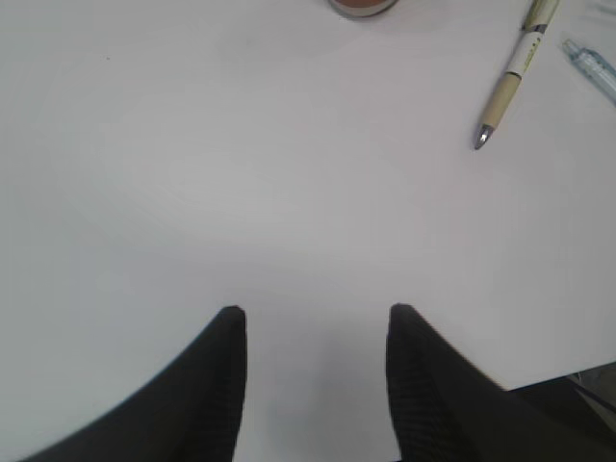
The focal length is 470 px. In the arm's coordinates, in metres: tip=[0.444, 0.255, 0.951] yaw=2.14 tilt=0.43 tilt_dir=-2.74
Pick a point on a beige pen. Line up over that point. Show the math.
Beige pen: pixel (488, 117)
Going straight down, the gripper lands at: (291, 279)
Offset right in the picture ≈ 0.128 m
Offset up in the picture ≈ 0.106 m
Picture right, in the arm's axes = (cos(yaw), sin(yaw)) = (cos(2.14), sin(2.14)) = (-0.539, 0.842)
Picture up, in the arm's axes = (-sin(yaw), cos(yaw)) = (-0.842, -0.539)
Move = offset right × picture right + offset up × picture up = 0.128 × (-0.539, 0.842) + 0.106 × (-0.842, -0.539) = (-0.158, 0.051) m
Goal = tip + move = (0.444, 0.255) + (-0.158, 0.051) = (0.286, 0.306) m
Length of the move = √((-0.158)² + 0.051²) = 0.166 m
Already lined up (within 0.02 m)? 0.166 ≥ 0.02, so no
